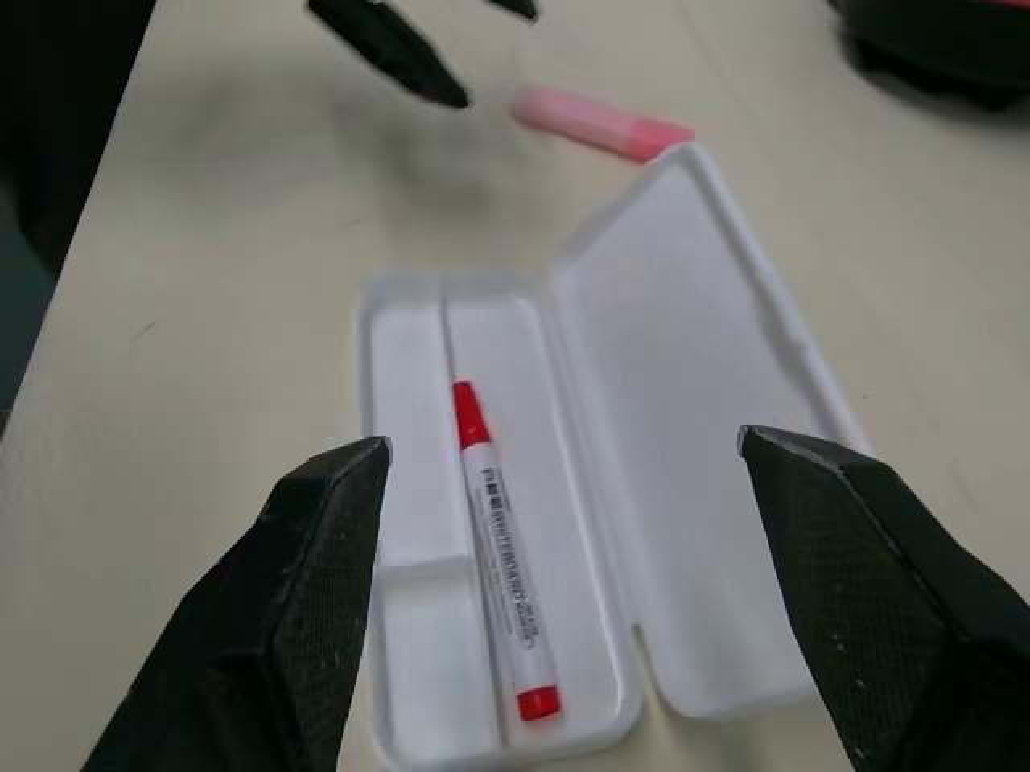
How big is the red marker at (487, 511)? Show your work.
Real span ≈ 12.4 cm
Endpoints: (454, 388), (543, 715)
Span in the image = √((543 - 454)² + (715 - 388)²) = 339 px
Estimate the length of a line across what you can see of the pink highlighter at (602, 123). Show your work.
Real span ≈ 2.3 cm
Endpoints: (596, 145), (608, 107)
Span in the image = √((608 - 596)² + (145 - 107)²) = 40 px
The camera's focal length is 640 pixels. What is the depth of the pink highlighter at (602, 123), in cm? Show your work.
Distance = focal length × real span / span in the image = 640 × 2.3 / 40 = 36.8 cm
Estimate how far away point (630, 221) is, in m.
0.259
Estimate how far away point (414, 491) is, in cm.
24.1
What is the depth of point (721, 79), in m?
0.424
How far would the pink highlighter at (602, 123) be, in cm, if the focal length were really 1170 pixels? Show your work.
Distance = focal length × real span / span in the image = 1170 × 2.3 / 40 = 67.3 cm
